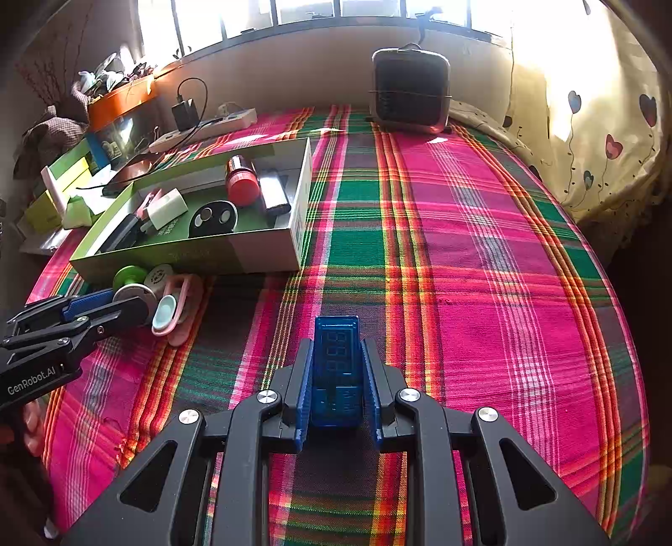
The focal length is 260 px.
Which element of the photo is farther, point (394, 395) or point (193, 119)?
point (193, 119)

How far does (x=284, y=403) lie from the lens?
7.6cm

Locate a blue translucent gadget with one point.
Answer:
[337, 369]

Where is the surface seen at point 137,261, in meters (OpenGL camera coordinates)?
(-0.147, 0.016, -0.152)

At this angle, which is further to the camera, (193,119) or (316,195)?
(193,119)

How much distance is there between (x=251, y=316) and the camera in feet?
0.48

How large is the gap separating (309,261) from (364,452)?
120mm

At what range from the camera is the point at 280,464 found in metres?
0.09

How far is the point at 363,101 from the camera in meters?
0.47

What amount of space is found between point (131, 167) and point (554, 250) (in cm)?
61.8

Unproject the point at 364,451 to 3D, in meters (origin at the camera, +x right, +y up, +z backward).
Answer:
(0.014, -0.076, -0.097)

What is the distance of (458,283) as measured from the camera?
0.15 meters

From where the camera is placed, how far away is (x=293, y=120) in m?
0.41

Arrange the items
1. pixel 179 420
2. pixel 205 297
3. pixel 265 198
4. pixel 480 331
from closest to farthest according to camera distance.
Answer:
pixel 179 420 → pixel 480 331 → pixel 205 297 → pixel 265 198

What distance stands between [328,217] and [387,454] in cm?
16.8

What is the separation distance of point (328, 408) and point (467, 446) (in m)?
0.06

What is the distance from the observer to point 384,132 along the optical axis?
1.071 ft

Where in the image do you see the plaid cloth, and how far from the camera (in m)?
[462,252], 0.166 m

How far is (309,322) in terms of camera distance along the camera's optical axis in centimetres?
14.2

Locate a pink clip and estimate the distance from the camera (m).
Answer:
[177,311], 0.130 m
